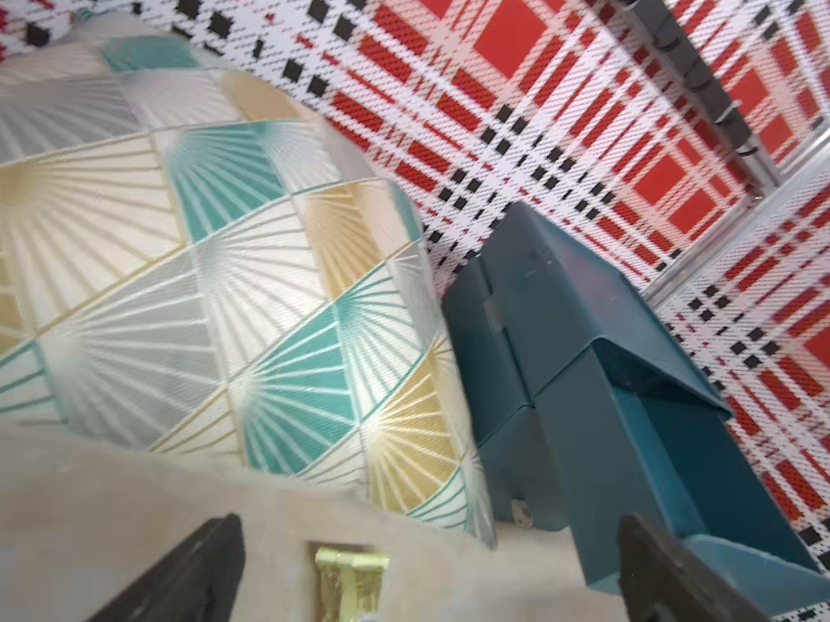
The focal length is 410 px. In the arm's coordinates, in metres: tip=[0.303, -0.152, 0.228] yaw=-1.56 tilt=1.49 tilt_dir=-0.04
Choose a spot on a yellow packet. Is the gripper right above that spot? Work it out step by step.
Yellow packet: pixel (350, 601)
Spot straight below the gripper: below the picture
Error right in the picture: about 0.069 m
Error up in the picture: about 0.071 m
Picture right, in the arm's axes = (cos(yaw), sin(yaw)) = (cos(-1.56), sin(-1.56)) = (0.011, -1.000)
Picture up, in the arm's axes = (-sin(yaw), cos(yaw)) = (1.000, 0.011)
Move = error right * picture right + error up * picture up = 0.069 * (0.011, -1.000) + 0.071 * (1.000, 0.011) = (0.072, -0.068) m
New position = tip + move = (0.303, -0.152) + (0.072, -0.068) = (0.375, -0.220) m
Length of the move = sqrt(0.072^2 + (-0.068)^2) = 0.099 m
Lined up (within 0.02 m)? 0.099 >= 0.02, so no
